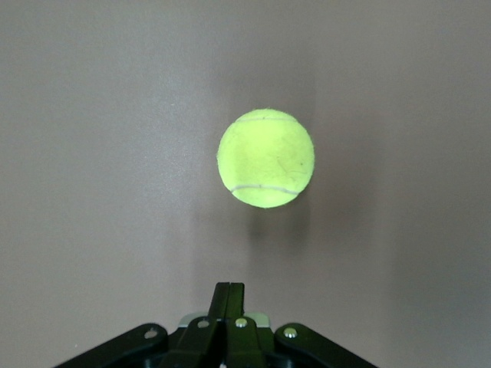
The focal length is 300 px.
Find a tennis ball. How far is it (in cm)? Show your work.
Position in the image: (265, 155)
Endpoints: (230, 191), (301, 126)
Span in pixels = √((301 - 230)² + (191 - 126)²) = 96 px
Actual span ≈ 6.3 cm
Depth = focal length · actual span / span in pixels = 300 · 6.3 / 96 = 19.7 cm
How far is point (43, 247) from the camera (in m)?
0.233
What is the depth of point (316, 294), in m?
0.247
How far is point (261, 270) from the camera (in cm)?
24.3
